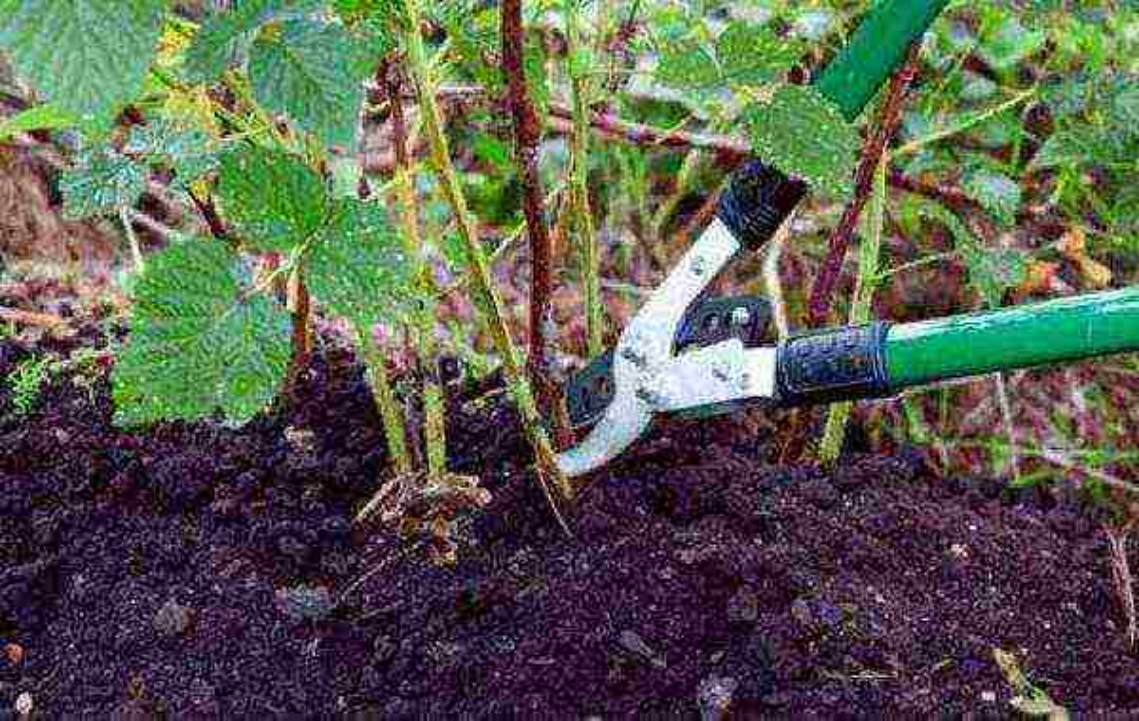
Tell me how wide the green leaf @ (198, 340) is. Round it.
0.1 m wide.
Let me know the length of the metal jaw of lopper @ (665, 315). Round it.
It comes to about 0.2 m.
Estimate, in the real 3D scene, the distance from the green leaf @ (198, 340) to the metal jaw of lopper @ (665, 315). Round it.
It's about 0.3 m.
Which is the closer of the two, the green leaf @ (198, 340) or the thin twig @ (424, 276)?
the green leaf
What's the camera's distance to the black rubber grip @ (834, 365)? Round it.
1.3 m or so.
